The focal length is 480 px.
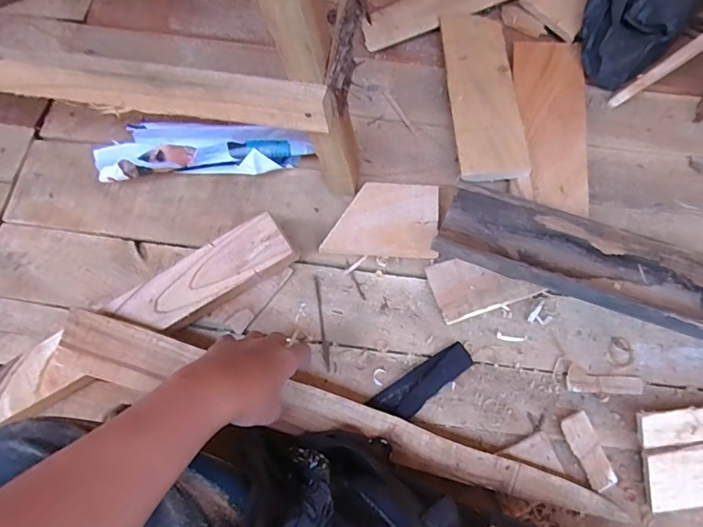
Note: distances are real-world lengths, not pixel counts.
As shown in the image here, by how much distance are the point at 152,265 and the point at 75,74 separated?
0.22 metres

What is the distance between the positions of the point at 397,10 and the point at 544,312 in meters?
0.47

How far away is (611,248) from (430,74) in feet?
1.10

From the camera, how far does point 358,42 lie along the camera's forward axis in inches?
25.97

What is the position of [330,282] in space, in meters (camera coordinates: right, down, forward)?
(-0.024, 0.023, 0.573)

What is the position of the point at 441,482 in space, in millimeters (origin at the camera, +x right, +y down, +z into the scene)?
(93, 225, 484)

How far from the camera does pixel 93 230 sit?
60.9cm

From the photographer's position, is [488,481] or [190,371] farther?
[488,481]

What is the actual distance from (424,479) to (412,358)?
0.13 meters

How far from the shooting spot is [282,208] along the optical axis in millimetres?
606

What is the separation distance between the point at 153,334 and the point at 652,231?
59.6cm

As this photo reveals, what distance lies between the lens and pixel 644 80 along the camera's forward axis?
0.59 metres

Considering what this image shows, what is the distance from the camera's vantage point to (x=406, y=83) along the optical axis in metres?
0.65

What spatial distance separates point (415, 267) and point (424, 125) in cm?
20.2

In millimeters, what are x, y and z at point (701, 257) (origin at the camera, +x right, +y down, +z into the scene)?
(375, -6, 482)

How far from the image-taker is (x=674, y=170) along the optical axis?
591mm

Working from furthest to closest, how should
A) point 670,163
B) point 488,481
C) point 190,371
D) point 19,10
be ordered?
point 19,10
point 670,163
point 488,481
point 190,371

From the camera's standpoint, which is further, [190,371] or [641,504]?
[641,504]

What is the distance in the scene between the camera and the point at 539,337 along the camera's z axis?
1.738ft

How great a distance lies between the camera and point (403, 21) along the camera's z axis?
66.7 cm

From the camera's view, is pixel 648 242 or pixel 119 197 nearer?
pixel 648 242

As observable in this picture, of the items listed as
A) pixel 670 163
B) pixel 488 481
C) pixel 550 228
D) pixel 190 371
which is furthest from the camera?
pixel 670 163

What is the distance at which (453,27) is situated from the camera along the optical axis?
2.138ft
